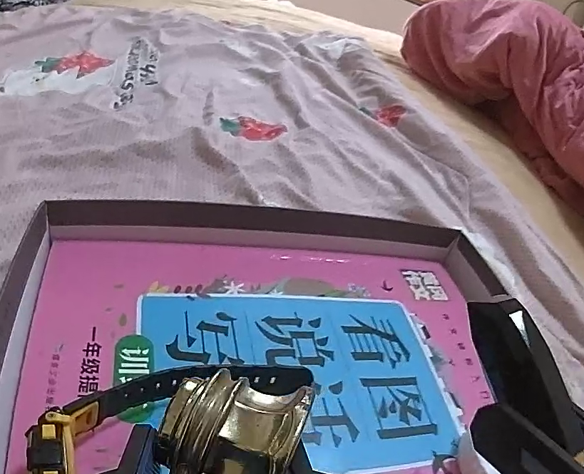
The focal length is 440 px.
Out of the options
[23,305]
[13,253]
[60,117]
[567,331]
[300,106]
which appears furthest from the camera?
[300,106]

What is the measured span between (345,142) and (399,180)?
9.3 centimetres

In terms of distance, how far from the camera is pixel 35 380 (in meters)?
0.169

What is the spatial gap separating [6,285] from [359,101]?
0.576 metres

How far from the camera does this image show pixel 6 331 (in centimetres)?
16.8

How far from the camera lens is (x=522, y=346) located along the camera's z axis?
123 mm

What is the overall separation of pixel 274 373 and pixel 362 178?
0.931ft

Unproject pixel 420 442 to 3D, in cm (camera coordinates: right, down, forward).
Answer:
(6.8, 10.0, 19.9)

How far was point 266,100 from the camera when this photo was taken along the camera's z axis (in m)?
0.532

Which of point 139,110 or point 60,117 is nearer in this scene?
point 60,117

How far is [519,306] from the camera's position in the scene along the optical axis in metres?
0.132

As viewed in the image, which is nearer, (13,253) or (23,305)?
(23,305)

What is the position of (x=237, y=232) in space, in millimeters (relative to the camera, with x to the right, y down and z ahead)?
(-35, -3, 285)

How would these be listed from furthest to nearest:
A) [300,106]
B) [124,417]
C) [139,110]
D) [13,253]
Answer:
[300,106] → [139,110] → [13,253] → [124,417]

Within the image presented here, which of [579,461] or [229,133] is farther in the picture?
[229,133]

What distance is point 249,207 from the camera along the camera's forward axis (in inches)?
11.04

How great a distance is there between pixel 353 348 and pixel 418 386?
0.044 metres

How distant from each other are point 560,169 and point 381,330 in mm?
636

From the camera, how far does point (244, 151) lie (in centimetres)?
40.5

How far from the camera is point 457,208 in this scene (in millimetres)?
455

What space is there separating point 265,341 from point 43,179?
21.8cm

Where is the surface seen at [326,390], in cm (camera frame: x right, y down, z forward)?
(1.9, 7.6, 21.1)

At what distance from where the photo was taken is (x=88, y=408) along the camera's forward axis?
0.143 m
